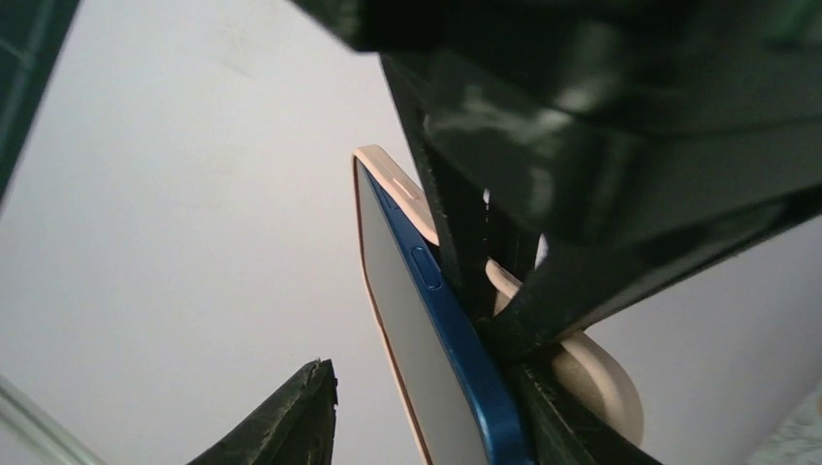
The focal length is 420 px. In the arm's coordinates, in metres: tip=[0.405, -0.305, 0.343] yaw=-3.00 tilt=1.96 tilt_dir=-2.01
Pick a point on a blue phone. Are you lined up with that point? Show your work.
Blue phone: pixel (460, 406)
Spot straight below the gripper: (451, 407)
Gap right in the image ~ 0.002 m
Gap up in the image ~ -0.008 m
Image right, in the arm's axes = (cos(yaw), sin(yaw)) = (cos(-3.00), sin(-3.00)) = (-0.990, -0.141)
Image up, in the arm's axes = (-sin(yaw), cos(yaw)) = (0.141, -0.990)
Move = gap right * image right + gap up * image up = 0.002 * (-0.990, -0.141) + (-0.008) * (0.141, -0.990) = (-0.003, 0.008) m
Target = tip + move = (0.405, -0.305) + (-0.003, 0.008) = (0.402, -0.297) m
Distance to move = sqrt((-0.003)**2 + 0.008**2) = 0.009 m
Lined up (within 0.02 m)? 0.009 < 0.02, so yes
